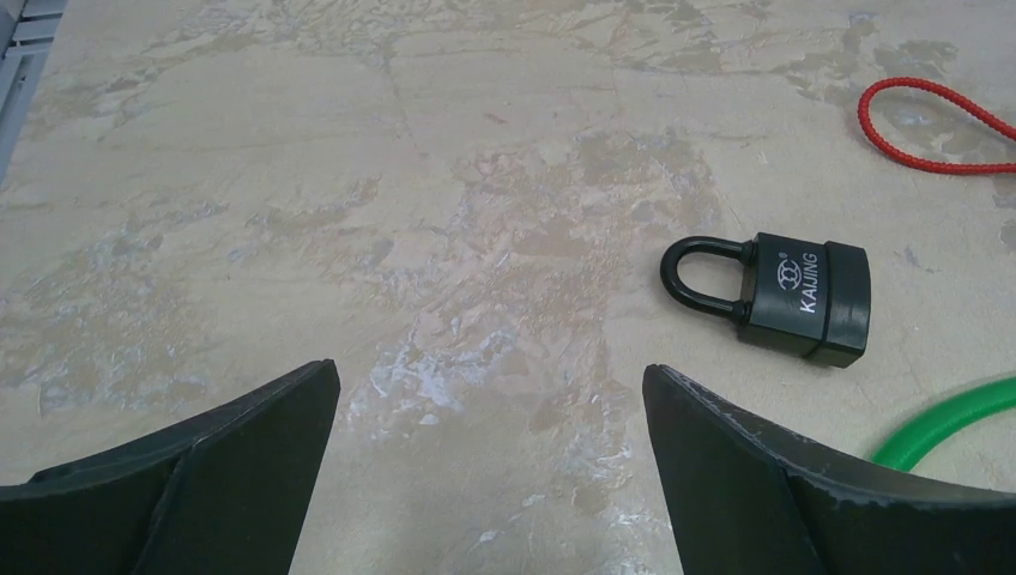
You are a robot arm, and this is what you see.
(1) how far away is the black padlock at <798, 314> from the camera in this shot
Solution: Somewhere near 22.0 cm.
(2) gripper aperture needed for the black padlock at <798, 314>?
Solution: It's about 5.1 cm across.
